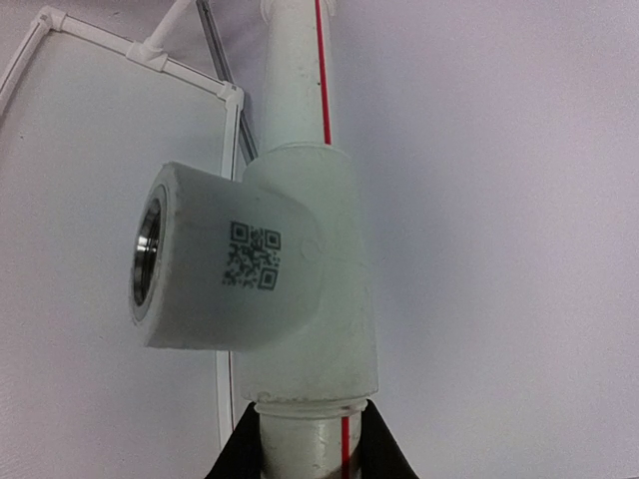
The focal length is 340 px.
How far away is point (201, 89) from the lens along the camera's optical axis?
563 mm

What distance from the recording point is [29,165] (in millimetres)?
327

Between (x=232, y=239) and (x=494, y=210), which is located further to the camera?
(x=494, y=210)

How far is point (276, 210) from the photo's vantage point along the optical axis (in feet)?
0.24

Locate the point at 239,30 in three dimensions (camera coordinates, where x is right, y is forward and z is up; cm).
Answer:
(-15.2, 61.2, 43.5)

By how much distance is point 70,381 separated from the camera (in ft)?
1.01

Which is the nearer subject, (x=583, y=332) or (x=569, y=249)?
(x=583, y=332)

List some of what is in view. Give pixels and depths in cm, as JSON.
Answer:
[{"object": "red-striped pipe", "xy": [305, 445], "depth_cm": 6.9}, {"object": "QR-marked tee", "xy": [260, 290], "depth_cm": 6.5}]

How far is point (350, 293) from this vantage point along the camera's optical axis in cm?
7.8

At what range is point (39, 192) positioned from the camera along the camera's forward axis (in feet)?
1.09

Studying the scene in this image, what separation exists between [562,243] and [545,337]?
118mm

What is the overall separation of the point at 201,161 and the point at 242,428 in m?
0.51

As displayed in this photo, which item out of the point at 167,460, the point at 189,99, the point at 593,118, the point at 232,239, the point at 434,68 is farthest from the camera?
the point at 189,99

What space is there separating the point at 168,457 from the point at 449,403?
364 millimetres

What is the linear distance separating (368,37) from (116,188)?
42.5cm

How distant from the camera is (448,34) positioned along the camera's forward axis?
38.2cm

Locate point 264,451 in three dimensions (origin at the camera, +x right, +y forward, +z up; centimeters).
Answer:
(-1.2, 7.3, -5.2)

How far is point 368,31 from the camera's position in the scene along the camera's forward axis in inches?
17.68
